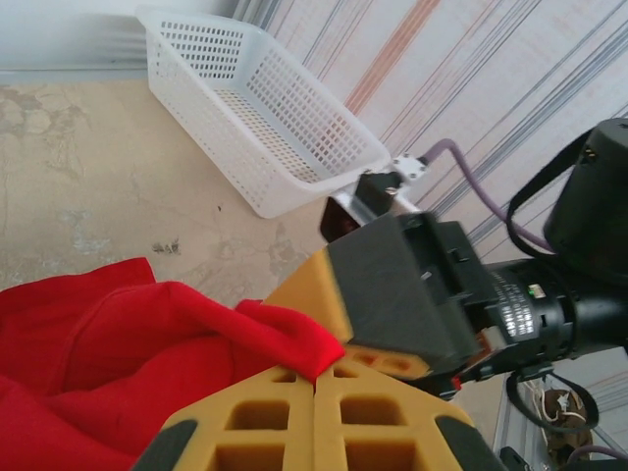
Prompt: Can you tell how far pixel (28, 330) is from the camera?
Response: Its depth is about 0.289 m.

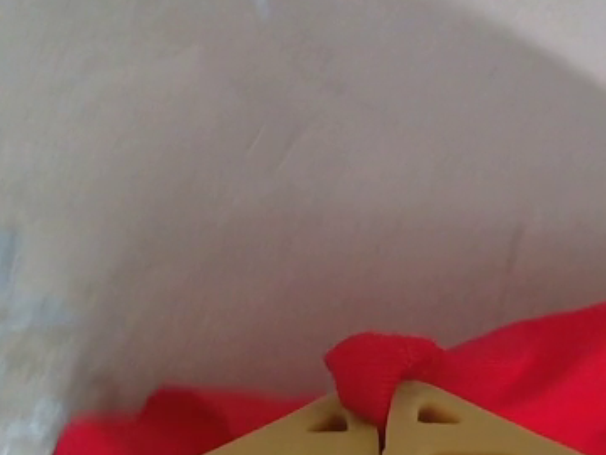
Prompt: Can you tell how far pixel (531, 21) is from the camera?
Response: Its depth is about 0.204 m.

